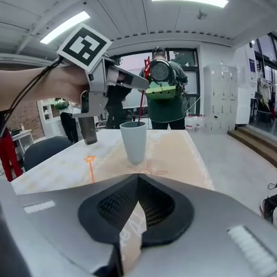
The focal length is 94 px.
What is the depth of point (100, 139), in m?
0.533
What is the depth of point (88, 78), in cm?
13.3
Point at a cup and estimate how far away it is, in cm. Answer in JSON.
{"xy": [134, 141], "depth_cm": 26.8}
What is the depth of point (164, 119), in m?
1.181
